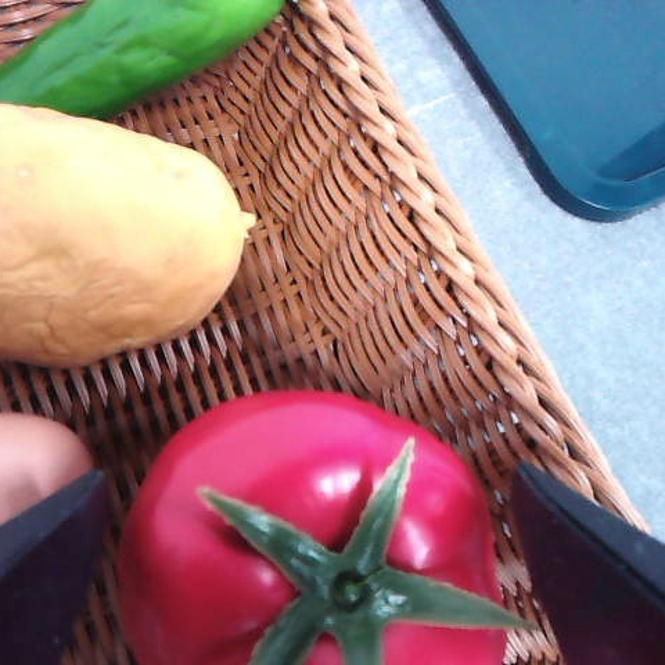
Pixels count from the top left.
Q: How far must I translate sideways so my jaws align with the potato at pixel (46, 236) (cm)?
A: 6.1 left
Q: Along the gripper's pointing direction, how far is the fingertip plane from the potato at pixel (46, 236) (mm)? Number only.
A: 35
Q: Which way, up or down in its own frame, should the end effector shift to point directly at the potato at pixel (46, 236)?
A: up
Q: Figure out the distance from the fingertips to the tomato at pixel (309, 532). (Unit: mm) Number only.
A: 11
